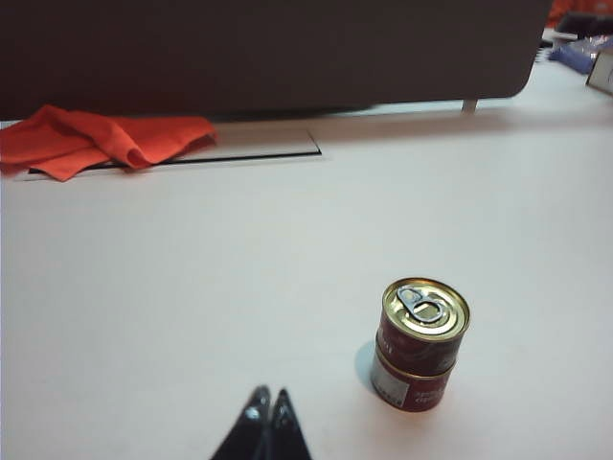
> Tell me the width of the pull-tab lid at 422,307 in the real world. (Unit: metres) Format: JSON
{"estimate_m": 0.051}
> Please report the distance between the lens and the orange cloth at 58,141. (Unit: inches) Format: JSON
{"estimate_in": 22.9}
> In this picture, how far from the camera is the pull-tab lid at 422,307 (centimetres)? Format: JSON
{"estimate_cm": 26.4}
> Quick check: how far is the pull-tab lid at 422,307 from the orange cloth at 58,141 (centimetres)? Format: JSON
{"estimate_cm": 54.2}
